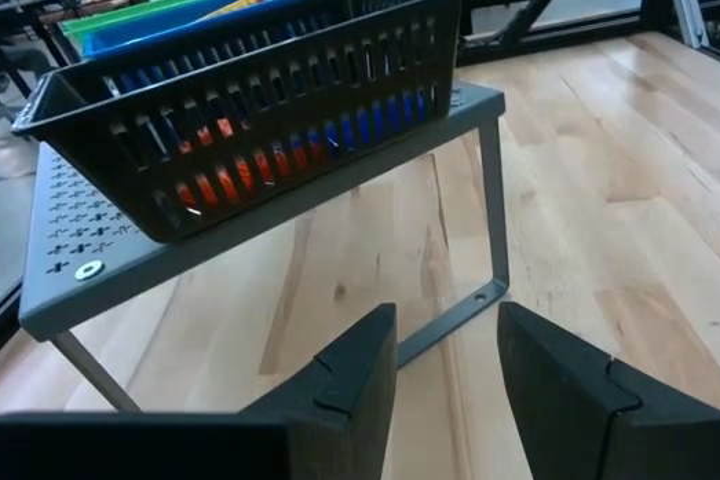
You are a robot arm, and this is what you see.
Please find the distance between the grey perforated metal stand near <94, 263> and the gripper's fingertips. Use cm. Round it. Approx. 13cm.
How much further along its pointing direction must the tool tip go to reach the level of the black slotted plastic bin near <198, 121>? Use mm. Approx. 48mm.
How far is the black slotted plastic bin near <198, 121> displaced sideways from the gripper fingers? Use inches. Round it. Left: 3in.
